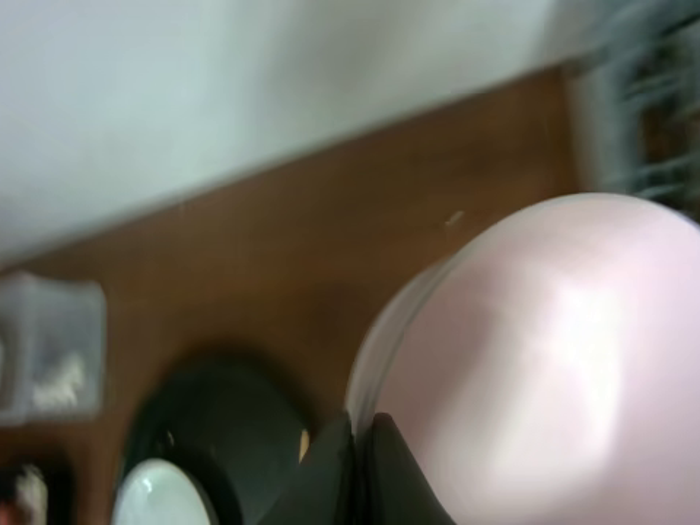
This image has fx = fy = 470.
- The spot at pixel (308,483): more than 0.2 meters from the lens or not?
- No.
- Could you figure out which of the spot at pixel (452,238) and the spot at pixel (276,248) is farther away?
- The spot at pixel (276,248).
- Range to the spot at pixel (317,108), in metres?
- 0.435 meters.
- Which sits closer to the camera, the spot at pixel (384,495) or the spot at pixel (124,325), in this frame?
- The spot at pixel (384,495).
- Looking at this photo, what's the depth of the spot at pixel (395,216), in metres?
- 0.440 meters.
